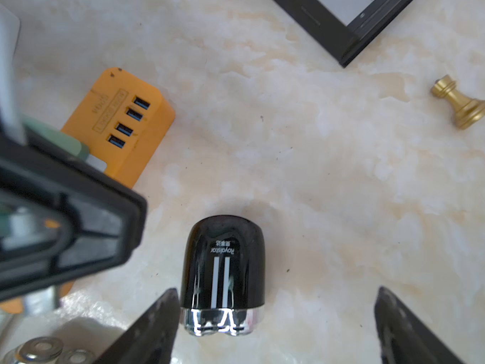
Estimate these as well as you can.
Measured from the fingertips, the black electric shaver is 2.8 inches away.
